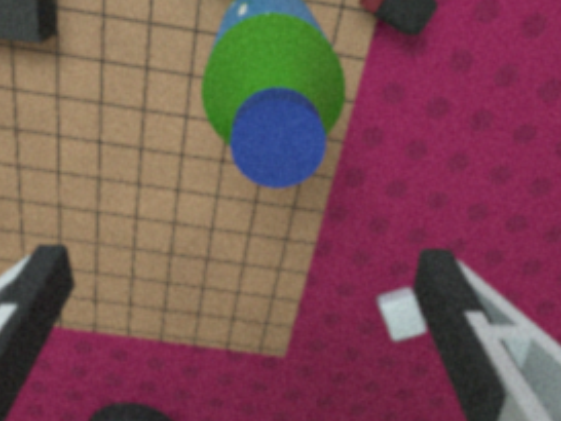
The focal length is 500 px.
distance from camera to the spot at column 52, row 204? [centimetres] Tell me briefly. Roughly 36.0 cm.
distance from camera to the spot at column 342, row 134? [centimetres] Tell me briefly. Roughly 34.2 cm.
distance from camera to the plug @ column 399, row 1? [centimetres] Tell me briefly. Roughly 28.1 cm.
